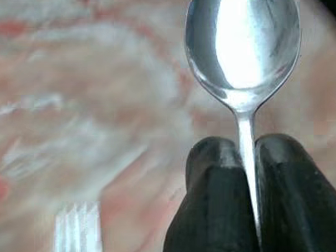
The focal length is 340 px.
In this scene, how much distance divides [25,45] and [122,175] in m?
0.238

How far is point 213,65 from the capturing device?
11.9 centimetres

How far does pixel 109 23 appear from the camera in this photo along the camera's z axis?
1.406 ft

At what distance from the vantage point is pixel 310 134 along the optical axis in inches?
10.22

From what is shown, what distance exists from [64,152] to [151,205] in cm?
8.5

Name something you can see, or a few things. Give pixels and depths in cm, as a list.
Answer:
- silver spoon [242,25]: 11.7 cm

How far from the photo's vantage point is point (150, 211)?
21.4 centimetres

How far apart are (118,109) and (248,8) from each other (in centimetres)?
19.6

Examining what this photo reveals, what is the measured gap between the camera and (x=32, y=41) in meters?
0.404

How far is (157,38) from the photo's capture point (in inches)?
15.45

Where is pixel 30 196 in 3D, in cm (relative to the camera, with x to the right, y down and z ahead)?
(-9.2, 4.8, 23.0)

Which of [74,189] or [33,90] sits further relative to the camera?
[33,90]

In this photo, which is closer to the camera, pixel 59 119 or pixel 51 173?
pixel 51 173

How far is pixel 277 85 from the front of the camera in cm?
11.3

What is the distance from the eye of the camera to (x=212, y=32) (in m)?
0.119

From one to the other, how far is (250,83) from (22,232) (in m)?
0.171

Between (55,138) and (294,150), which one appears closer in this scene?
(294,150)

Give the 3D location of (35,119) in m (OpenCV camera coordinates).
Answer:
(-0.112, -0.005, 0.293)
